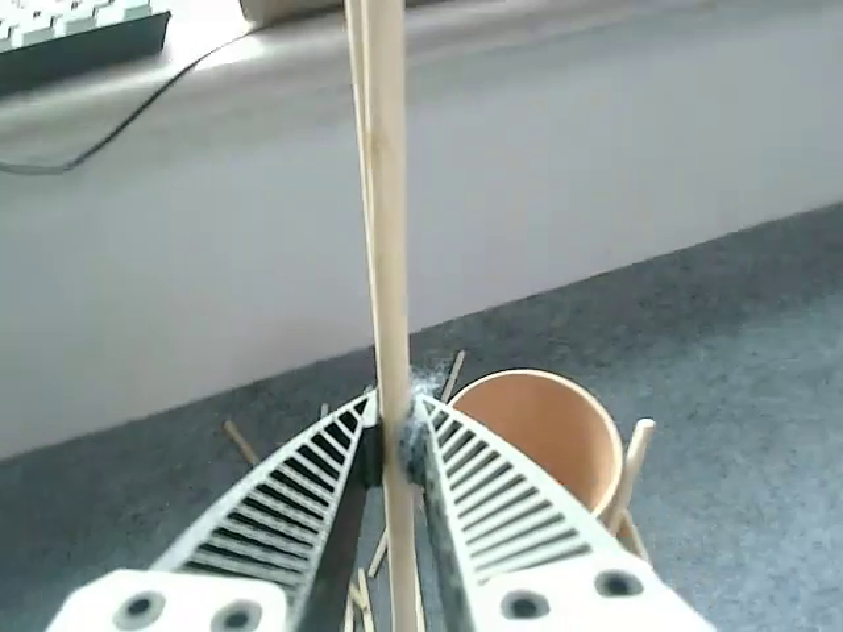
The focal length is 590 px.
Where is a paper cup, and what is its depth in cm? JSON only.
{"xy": [547, 436], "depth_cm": 27.8}
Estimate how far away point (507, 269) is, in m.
0.518
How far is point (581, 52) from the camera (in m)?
0.396
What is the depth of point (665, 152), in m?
0.482
